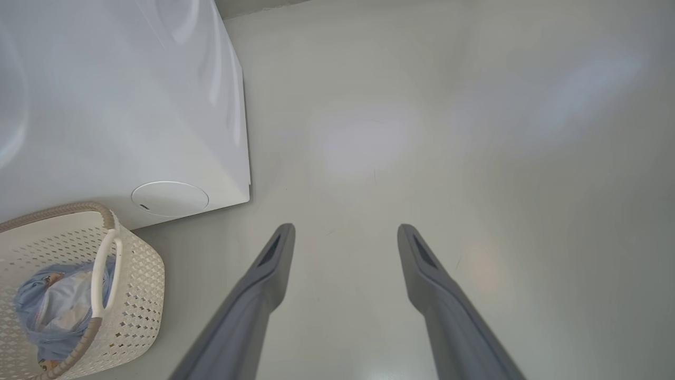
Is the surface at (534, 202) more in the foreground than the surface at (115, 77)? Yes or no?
no
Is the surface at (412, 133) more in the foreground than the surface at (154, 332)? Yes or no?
no
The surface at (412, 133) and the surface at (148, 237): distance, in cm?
About 55.0cm apart.
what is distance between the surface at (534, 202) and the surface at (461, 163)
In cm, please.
Around 13.6cm.
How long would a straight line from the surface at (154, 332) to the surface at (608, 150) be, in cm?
It comes to 84.1cm.
